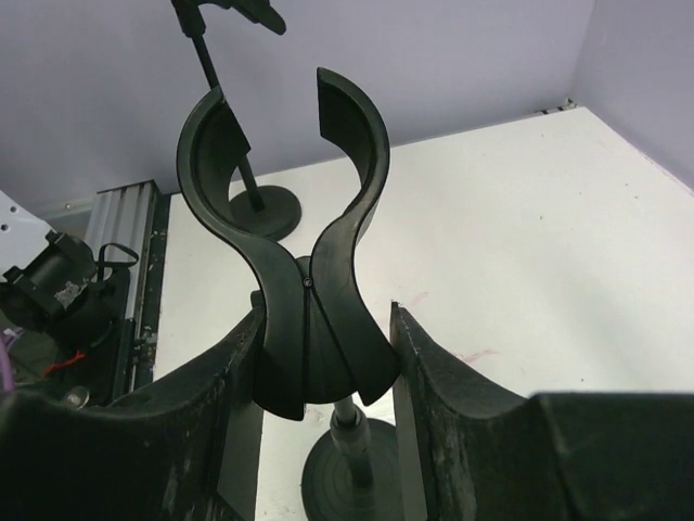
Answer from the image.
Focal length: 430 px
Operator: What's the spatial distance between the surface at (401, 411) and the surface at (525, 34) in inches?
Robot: 28.8 in.
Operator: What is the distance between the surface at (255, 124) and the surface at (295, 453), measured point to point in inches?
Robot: 19.4 in.
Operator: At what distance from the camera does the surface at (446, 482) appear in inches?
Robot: 2.7 in.
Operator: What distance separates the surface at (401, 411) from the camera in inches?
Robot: 4.6 in.
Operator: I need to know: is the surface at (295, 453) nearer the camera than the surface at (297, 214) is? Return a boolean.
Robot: True
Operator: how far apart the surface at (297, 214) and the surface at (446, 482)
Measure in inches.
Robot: 21.6 in.
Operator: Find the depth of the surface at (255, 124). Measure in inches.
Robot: 26.5 in.
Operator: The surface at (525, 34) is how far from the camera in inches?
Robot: 26.3 in.
